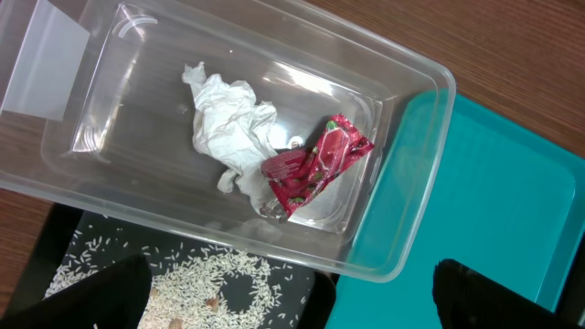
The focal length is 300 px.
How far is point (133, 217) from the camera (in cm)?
20.1
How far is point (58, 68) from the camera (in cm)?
23.3
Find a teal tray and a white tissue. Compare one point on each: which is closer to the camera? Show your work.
Teal tray: at (505, 218), depth ≈ 38.5 cm
White tissue: at (232, 122), depth ≈ 26.1 cm
Depths: 26.1 < 38.5
Closer: white tissue
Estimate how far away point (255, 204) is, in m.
0.299
